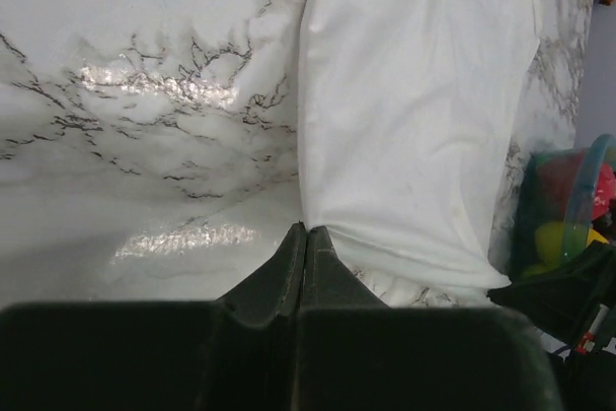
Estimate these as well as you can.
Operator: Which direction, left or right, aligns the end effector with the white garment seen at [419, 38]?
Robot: right
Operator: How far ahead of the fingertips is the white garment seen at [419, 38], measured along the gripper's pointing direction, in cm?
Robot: 18.5 centimeters
